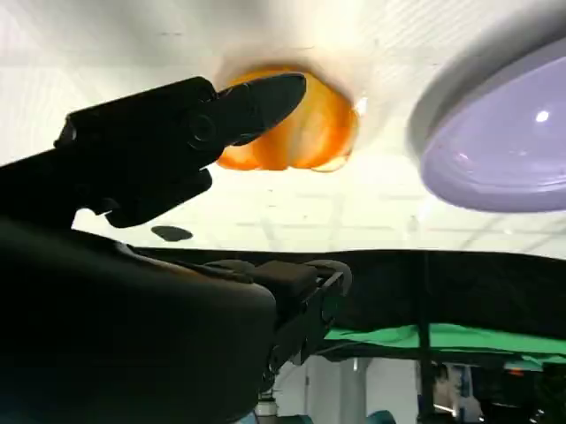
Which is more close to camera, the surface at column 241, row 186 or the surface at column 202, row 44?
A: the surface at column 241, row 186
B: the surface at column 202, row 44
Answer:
B: the surface at column 202, row 44
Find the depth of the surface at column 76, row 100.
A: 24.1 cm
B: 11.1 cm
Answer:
A: 24.1 cm
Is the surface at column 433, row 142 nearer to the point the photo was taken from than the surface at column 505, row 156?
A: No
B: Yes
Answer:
B: Yes
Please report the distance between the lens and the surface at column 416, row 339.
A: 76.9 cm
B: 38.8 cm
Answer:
A: 76.9 cm
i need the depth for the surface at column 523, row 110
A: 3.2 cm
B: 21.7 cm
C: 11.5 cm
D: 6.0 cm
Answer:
B: 21.7 cm
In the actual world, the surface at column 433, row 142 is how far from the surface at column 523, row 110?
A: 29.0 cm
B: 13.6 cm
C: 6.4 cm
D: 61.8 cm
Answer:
C: 6.4 cm
